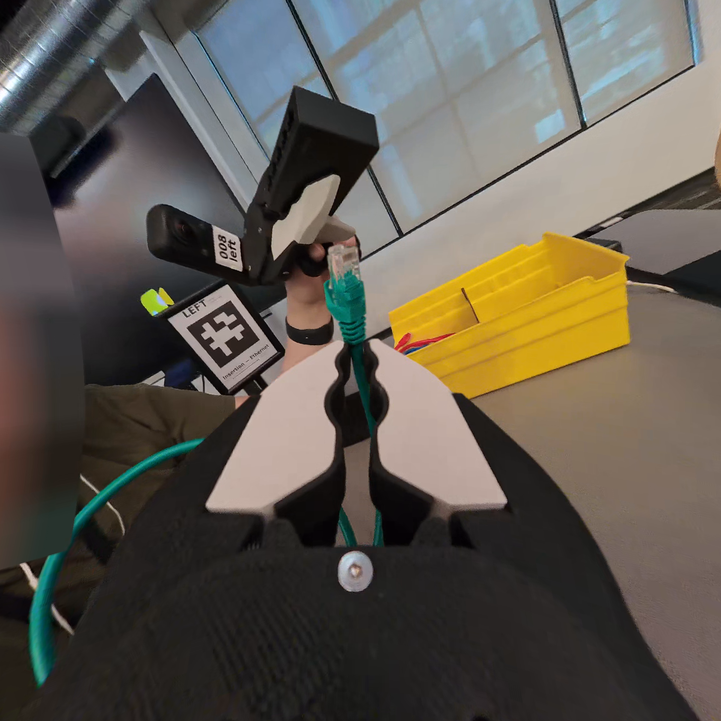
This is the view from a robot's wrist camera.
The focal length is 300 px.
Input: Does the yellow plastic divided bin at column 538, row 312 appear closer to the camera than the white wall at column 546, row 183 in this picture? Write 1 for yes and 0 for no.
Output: 1
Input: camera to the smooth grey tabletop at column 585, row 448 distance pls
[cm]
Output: I'd say 26.6 cm.
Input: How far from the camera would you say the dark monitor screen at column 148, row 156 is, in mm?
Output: Roughly 1279 mm.
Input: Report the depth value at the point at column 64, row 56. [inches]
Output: I'd say 70.5 in.
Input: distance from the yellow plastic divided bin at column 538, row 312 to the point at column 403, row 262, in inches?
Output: Best guess: 103.4 in.
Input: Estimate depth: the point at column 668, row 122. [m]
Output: 2.206 m.
